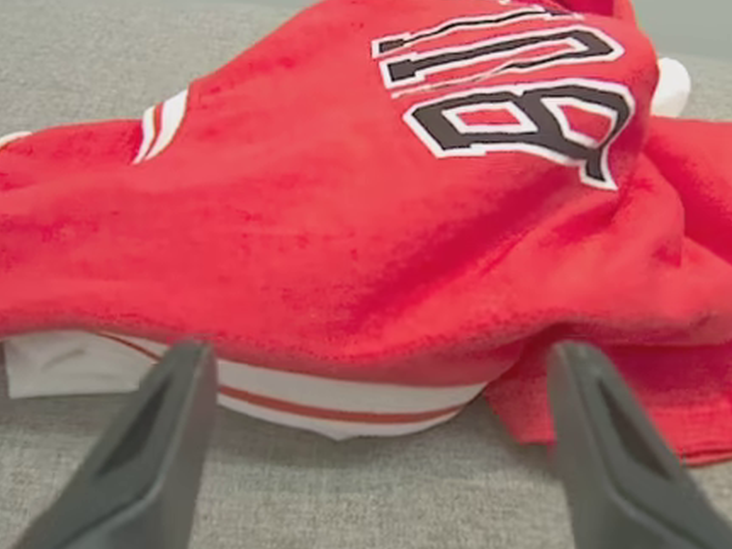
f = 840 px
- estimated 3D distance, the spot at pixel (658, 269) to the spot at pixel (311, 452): 9.4 cm
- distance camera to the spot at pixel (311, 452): 20.0 cm
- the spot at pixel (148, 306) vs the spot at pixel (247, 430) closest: the spot at pixel (148, 306)
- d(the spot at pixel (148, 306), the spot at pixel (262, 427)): 5.0 cm
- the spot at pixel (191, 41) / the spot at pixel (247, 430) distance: 23.0 cm
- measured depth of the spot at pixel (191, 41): 37.6 cm
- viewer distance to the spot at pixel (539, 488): 19.8 cm
